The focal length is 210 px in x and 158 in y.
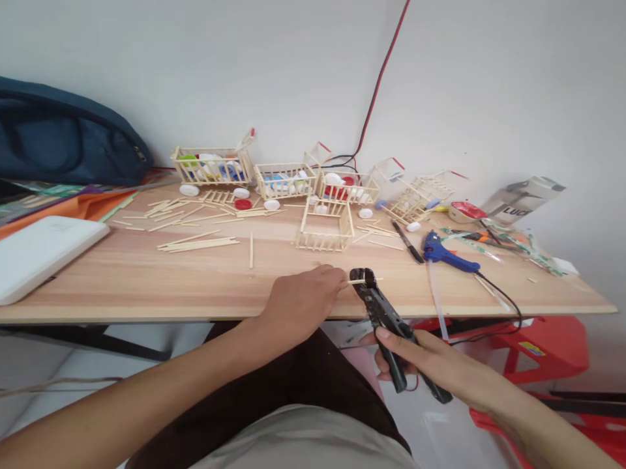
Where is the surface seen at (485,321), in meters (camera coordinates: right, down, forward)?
(0.403, 0.268, 0.445)

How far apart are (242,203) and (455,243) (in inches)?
18.86

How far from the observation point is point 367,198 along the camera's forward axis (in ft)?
1.473

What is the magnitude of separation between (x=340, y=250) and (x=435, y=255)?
188 millimetres

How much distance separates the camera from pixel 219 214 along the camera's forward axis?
0.409 meters

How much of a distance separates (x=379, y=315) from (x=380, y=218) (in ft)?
1.031

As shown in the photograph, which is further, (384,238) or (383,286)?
(384,238)

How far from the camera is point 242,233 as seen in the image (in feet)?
1.241

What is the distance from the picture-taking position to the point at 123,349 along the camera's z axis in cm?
56.7

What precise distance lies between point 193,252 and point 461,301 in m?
0.442

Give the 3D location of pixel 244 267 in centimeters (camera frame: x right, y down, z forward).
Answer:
(-10.3, 6.7, 32.6)

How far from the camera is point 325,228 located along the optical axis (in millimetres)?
432

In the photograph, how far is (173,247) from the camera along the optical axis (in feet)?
1.095

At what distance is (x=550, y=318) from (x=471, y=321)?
0.457 metres

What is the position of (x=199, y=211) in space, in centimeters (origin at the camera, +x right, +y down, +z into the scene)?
(-21.1, -5.7, 40.9)

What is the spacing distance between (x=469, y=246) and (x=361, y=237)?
26.4 centimetres

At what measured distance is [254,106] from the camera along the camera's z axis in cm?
127.0

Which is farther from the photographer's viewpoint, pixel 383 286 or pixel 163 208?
pixel 163 208

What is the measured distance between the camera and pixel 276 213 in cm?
44.1

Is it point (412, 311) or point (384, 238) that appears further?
point (384, 238)

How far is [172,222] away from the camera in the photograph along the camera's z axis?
38.0cm
